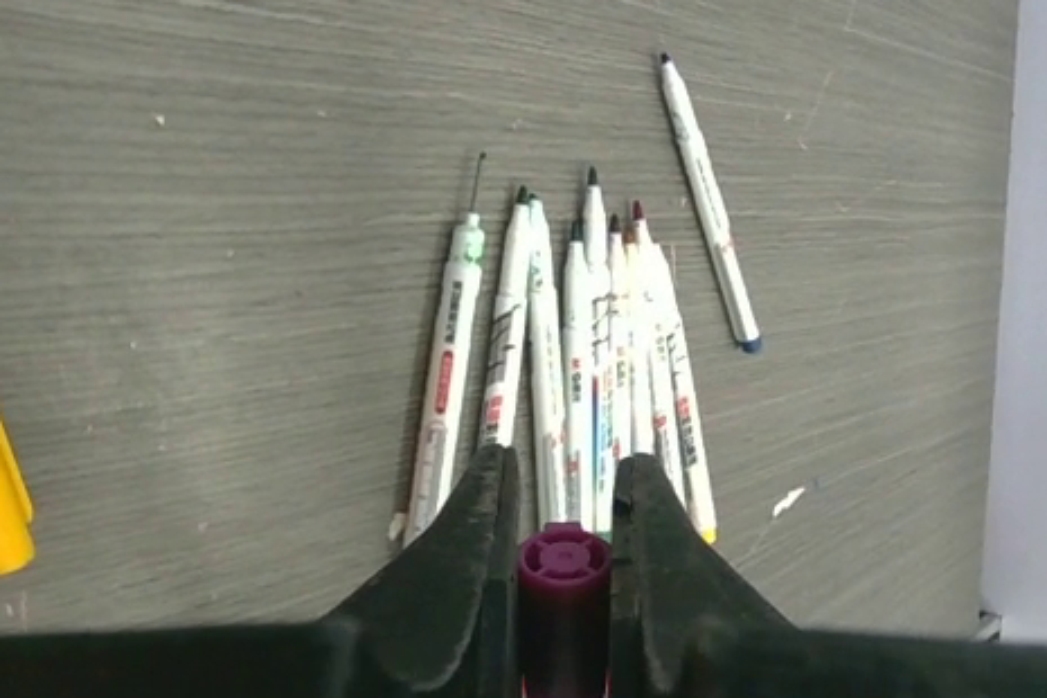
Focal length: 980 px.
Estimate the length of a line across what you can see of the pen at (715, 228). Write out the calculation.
Real size ≈ 13.0 cm
Endpoints: (664, 53), (752, 353)
Size in pixels = √((752 - 664)² + (353 - 53)²) = 313 px
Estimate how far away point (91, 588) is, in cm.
22.3
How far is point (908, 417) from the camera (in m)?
0.561
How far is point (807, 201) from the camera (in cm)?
45.2
